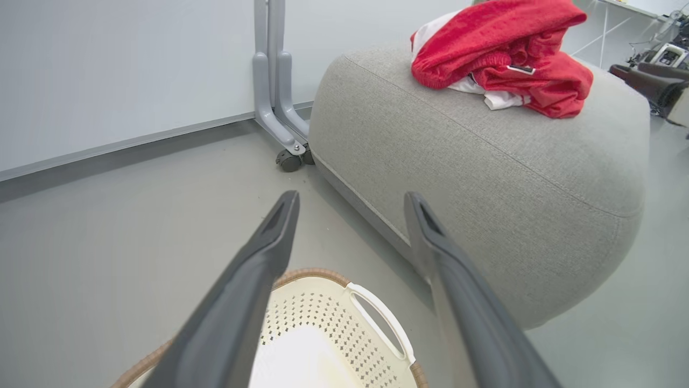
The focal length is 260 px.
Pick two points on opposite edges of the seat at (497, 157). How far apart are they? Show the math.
Actual span: about 50.3 cm
Edges: (336, 59), (633, 241)
Span in pixels = sqrt((633 - 336)^2 + (241 - 59)^2) = 348 px
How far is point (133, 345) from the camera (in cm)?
37.0
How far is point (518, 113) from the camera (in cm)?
36.5
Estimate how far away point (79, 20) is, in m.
0.395
